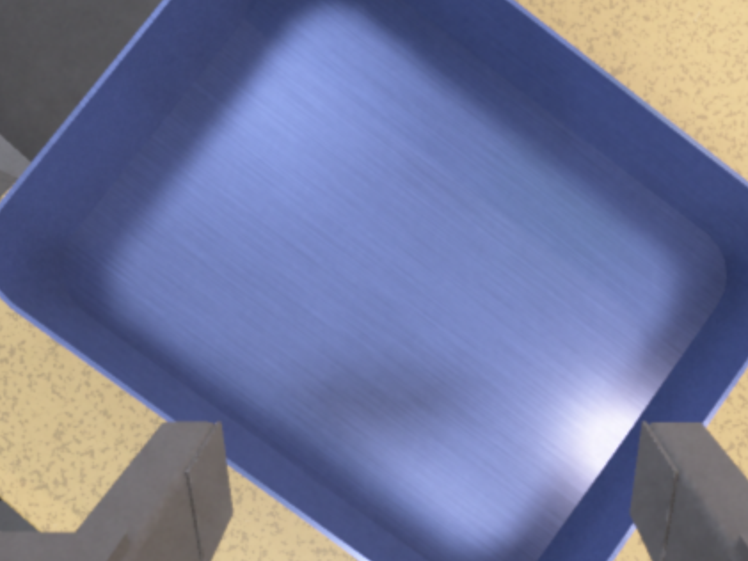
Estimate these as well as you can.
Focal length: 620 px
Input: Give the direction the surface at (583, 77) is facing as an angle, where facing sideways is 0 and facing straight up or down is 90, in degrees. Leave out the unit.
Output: 0
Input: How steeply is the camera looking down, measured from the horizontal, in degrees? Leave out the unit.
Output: 84
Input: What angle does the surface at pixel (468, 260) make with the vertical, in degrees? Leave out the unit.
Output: 90
